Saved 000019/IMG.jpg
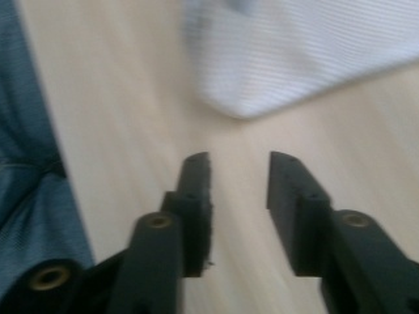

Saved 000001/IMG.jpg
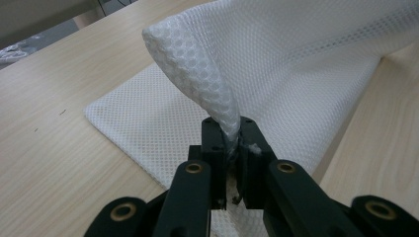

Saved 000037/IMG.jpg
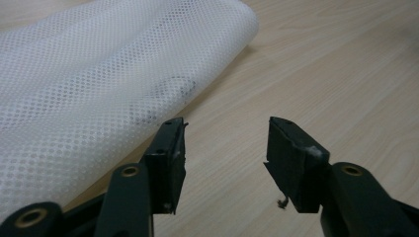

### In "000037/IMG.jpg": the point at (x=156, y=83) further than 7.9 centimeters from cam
Yes

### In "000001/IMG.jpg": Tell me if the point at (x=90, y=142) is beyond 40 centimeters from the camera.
No

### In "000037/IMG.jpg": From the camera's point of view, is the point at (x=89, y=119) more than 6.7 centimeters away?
Yes

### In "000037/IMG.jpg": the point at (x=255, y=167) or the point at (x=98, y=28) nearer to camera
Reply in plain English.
Measured from the camera, the closer of the point at (x=255, y=167) and the point at (x=98, y=28) is the point at (x=255, y=167).

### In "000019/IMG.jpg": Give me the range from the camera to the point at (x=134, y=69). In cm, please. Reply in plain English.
Seen from the camera, the point at (x=134, y=69) lies at a depth of 18.8 centimeters.

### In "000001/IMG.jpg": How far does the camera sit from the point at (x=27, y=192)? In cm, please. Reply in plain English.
The distance from the camera to the point at (x=27, y=192) comes out to 19.3 centimeters.

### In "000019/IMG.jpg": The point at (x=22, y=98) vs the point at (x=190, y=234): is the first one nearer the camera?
No

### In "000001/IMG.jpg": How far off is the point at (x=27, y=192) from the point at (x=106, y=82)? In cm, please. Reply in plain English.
Measured point to point, the point at (x=106, y=82) and the point at (x=27, y=192) are 15.7 centimeters apart.

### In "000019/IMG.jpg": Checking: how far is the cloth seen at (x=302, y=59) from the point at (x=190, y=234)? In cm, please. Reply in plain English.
The cloth seen at (x=302, y=59) and the point at (x=190, y=234) are 14.8 centimeters apart.

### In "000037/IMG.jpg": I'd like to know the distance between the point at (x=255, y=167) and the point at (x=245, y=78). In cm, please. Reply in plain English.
A straight line from the point at (x=255, y=167) to the point at (x=245, y=78) would be 10.3 centimeters long.

